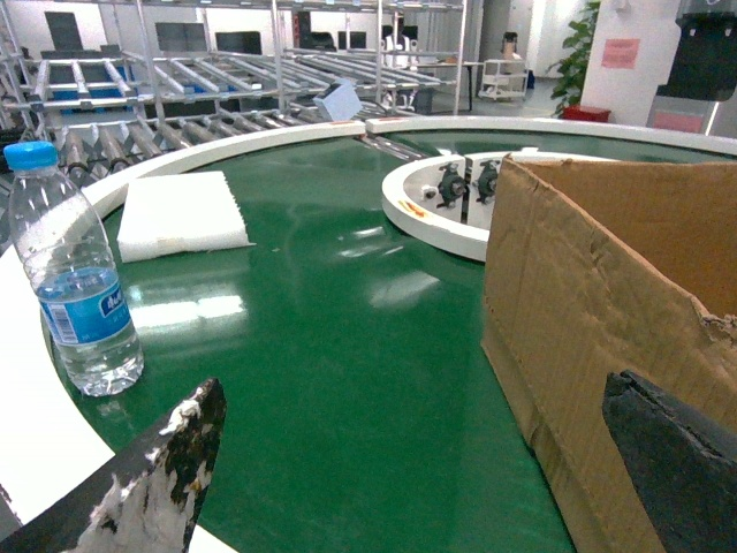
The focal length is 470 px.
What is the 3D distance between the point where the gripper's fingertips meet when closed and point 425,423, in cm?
31.2

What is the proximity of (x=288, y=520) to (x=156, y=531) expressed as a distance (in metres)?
0.27

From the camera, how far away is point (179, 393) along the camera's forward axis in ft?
1.40

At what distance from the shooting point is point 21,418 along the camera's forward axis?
13.69 inches

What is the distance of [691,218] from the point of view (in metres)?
0.44

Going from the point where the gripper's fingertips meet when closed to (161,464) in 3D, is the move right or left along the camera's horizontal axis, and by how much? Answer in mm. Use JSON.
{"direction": "left", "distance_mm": 43}

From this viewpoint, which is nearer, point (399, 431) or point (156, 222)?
point (399, 431)

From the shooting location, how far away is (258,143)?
4.132 feet

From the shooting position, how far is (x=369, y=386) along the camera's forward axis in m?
0.44

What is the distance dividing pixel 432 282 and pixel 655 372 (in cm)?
42.1

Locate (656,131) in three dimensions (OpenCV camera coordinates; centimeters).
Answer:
(85.2, -48.1, 142.1)

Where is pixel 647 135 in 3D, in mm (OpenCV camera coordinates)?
(832, -475, 1437)

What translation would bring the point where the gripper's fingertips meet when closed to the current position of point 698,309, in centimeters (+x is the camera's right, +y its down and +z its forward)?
(11.4, -1.4, 7.9)

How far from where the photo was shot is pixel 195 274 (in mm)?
632

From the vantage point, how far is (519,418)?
38.7 centimetres

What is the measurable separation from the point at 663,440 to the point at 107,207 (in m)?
0.90

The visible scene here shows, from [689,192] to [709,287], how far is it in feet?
0.38

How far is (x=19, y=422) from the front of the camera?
0.34 m

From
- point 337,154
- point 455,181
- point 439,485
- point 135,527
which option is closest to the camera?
point 135,527

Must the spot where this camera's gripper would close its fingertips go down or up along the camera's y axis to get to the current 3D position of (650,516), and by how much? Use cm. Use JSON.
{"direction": "down", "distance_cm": 2.2}

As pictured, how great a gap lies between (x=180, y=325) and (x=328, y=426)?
0.24 m

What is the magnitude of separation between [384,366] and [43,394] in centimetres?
29.1

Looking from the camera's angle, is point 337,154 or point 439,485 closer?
point 439,485

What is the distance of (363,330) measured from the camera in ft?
1.71

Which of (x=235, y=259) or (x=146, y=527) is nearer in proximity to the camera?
(x=146, y=527)

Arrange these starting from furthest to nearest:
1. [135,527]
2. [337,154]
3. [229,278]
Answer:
[337,154]
[229,278]
[135,527]

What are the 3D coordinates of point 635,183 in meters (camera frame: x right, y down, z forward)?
(0.230, -0.094, 0.417)
